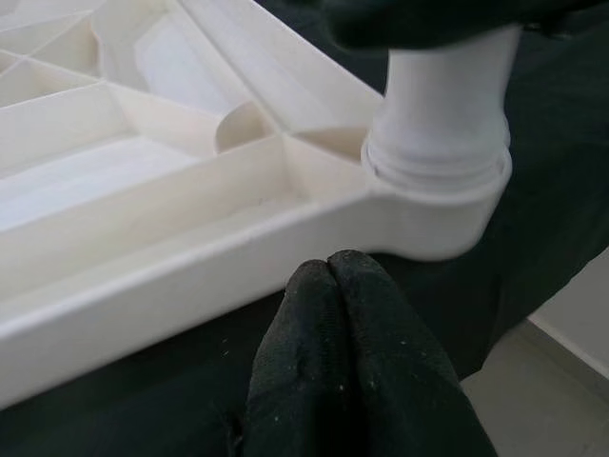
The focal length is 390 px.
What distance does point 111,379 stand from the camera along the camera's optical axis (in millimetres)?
135

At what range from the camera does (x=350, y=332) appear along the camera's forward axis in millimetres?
67

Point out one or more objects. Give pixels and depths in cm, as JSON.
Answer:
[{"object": "socket", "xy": [438, 209], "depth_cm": 14.2}]

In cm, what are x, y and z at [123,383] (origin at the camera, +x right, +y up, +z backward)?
(-6.5, -5.4, -13.4)

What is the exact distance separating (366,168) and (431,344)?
0.304 feet

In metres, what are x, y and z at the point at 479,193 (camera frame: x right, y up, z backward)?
(0.062, 0.013, -0.141)

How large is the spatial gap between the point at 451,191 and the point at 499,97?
0.112ft

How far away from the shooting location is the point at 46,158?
0.23 meters

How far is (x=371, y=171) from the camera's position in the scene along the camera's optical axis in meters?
0.14

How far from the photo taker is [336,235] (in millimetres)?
142

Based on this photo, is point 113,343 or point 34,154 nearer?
point 113,343

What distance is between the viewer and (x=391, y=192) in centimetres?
14.0

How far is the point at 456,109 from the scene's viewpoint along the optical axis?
0.12m

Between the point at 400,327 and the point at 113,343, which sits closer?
the point at 400,327

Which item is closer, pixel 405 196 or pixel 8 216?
pixel 405 196

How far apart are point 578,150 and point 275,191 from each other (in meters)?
0.16

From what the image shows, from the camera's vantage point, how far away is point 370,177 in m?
0.14

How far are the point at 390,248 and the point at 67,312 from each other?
11.7 centimetres
